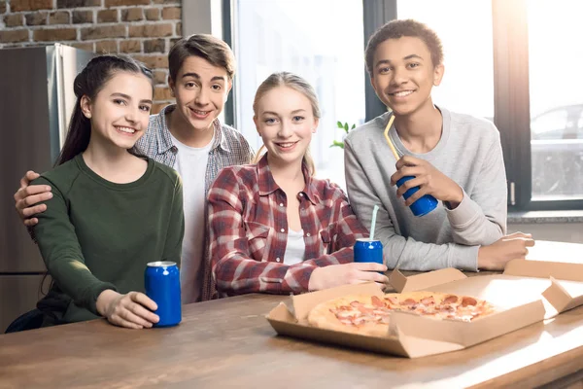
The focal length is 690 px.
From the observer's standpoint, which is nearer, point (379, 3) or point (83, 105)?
point (83, 105)

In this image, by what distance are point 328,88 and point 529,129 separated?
113 cm

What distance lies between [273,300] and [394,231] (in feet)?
2.06

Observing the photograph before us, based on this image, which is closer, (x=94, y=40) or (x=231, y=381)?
(x=231, y=381)

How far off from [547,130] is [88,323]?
3010 millimetres

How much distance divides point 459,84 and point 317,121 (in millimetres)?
2005

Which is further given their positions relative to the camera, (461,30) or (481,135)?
(461,30)

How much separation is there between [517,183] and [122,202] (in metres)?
2.54

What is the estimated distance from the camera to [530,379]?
3.45ft

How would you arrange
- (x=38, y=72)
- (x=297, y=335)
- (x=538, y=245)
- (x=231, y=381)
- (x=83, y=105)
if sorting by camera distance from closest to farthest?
(x=231, y=381) < (x=297, y=335) < (x=83, y=105) < (x=538, y=245) < (x=38, y=72)

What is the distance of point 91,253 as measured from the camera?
69.1 inches

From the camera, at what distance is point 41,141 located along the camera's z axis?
131 inches

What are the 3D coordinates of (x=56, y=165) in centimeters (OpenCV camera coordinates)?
(-65, -8, 192)

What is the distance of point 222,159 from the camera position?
7.74 feet

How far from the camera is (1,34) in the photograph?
12.8 feet

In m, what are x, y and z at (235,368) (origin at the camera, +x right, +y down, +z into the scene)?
(-0.09, 0.27, 1.09)

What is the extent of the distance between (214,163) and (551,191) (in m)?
2.20

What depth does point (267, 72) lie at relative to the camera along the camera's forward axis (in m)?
4.08

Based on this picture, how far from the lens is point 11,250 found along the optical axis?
3.39 metres

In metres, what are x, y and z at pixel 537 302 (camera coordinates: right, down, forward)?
(0.46, 0.20, 1.30)

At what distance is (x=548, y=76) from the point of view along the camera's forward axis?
3.74m

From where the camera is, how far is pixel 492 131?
6.99 ft

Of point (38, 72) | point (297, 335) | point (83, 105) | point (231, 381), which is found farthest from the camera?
point (38, 72)
